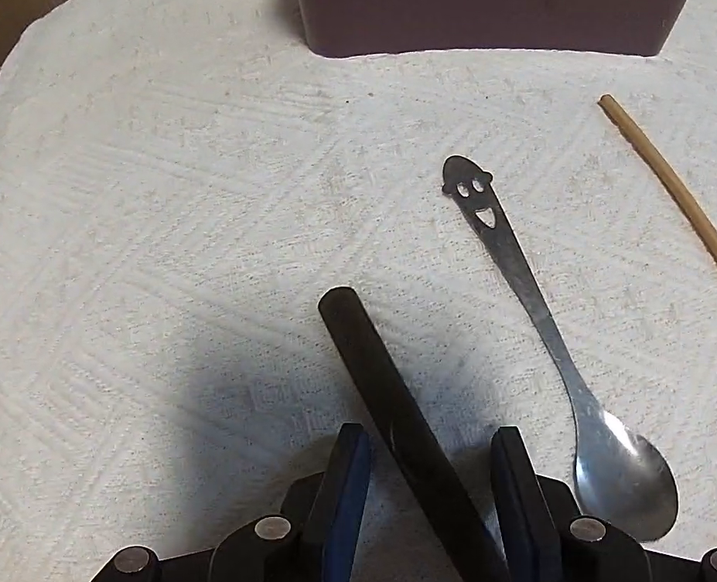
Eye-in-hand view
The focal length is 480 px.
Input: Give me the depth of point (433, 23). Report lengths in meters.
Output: Somewhere near 0.177 meters.
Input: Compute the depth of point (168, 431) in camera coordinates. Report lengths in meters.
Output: Its depth is about 0.132 meters.
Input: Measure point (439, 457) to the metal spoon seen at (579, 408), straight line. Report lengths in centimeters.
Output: Straight line: 4.3 centimeters.
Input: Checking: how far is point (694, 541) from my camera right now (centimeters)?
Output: I'd estimate 10.0 centimeters.
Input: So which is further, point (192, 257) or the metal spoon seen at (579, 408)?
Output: Point (192, 257), by depth.
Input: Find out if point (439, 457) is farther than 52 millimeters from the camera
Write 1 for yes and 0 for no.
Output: 1
